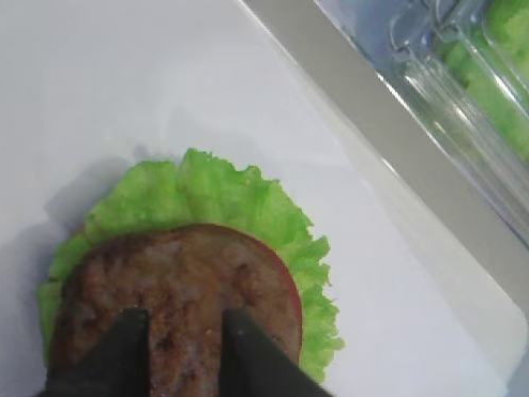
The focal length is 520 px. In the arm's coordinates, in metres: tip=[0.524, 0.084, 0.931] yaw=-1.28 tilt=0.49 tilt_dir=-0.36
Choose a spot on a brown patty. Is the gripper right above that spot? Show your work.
Brown patty: pixel (182, 322)
Spot straight below the gripper: (119, 306)
Error right in the image: about 0.011 m
Error up in the image: about 0.000 m
Image right, in the arm's axes = (cos(yaw), sin(yaw)) = (cos(-1.28), sin(-1.28)) = (0.287, -0.958)
Image up, in the arm's axes = (-sin(yaw), cos(yaw)) = (0.958, 0.287)
Move = error right * image right + error up * image up = 0.011 * (0.287, -0.958) + 0.000 * (0.958, 0.287) = (0.003, -0.011) m
New position = tip + move = (0.524, 0.084) + (0.003, -0.011) = (0.527, 0.073) m
Distance to move = sqrt(0.003^2 + (-0.011)^2) = 0.011 m
Lined up (within 0.02 m)? 0.011 < 0.02, so yes
